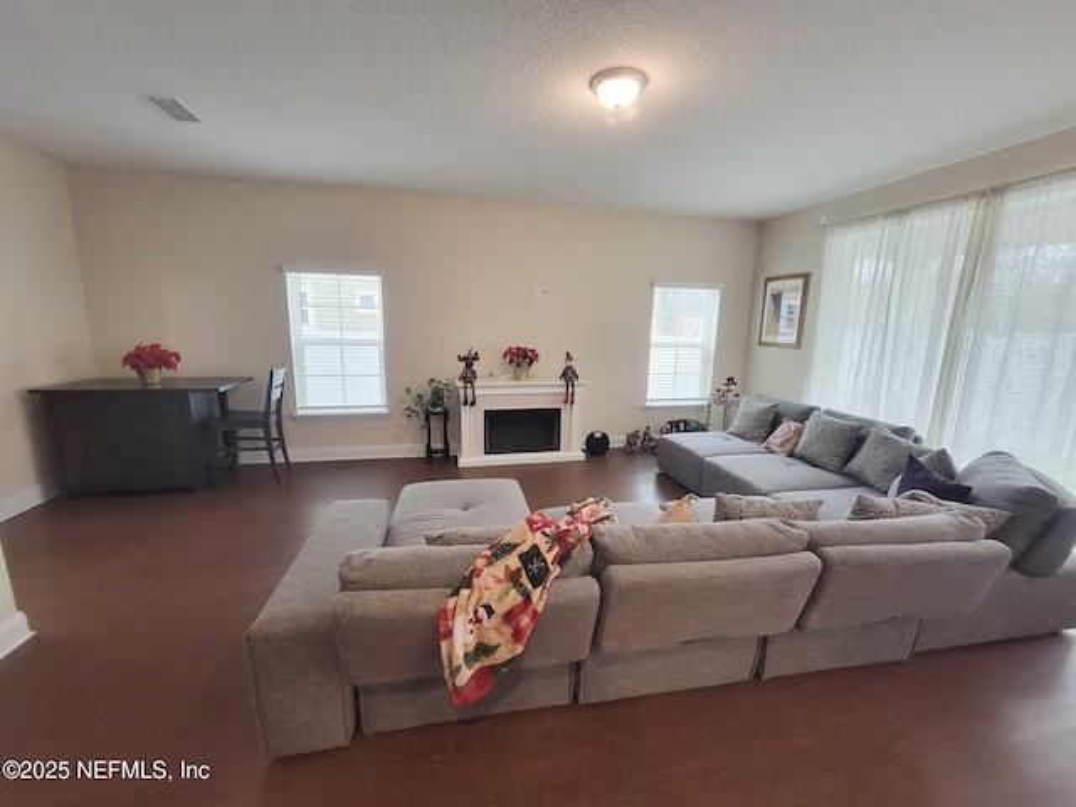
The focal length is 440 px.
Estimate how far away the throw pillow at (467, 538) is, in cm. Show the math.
Opposite edges: (424, 536), (506, 534)
Real size ~ 29.4 cm
Size in pixels = sqrt((506 - 424)**2 + (536 - 534)**2) = 82 px
Distance = focal length * real size / size in pixels = 440 * 29.4 / 82 = 157.8 cm
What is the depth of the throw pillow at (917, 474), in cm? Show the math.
Opposite edges: (890, 483), (954, 483)
Real size ~ 36.1 cm
Size in pixels = 954 - 890 = 64 px
Distance = focal length * real size / size in pixels = 440 * 36.1 / 64 = 248.2 cm
